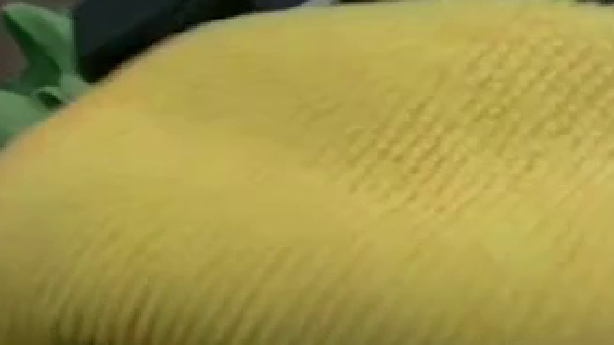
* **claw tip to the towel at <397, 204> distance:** 4.6 cm
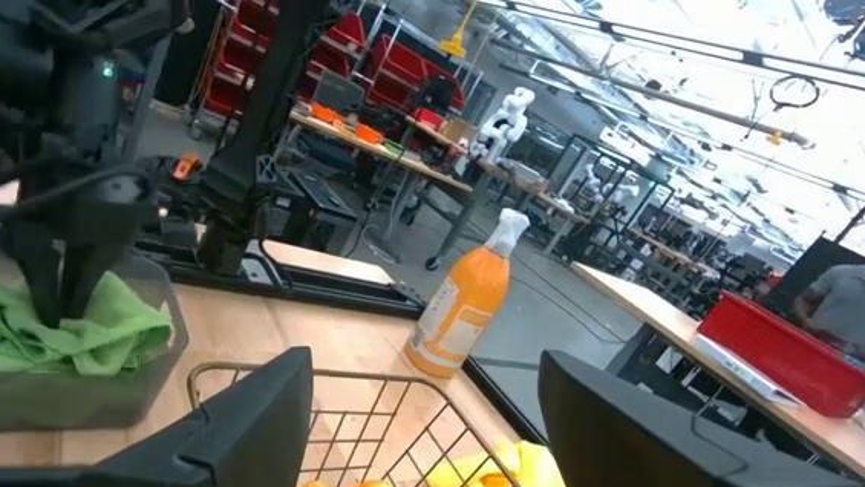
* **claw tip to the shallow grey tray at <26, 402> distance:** 34.9 cm
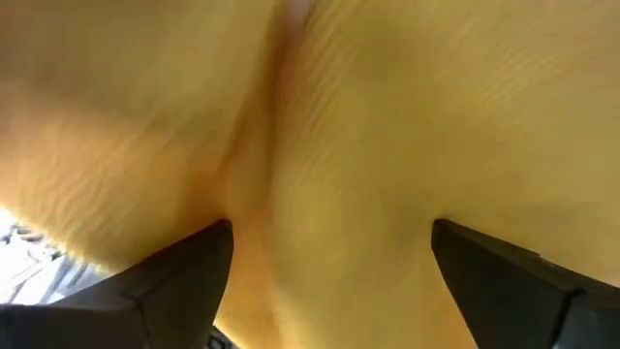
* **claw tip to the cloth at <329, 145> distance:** 3.2 cm
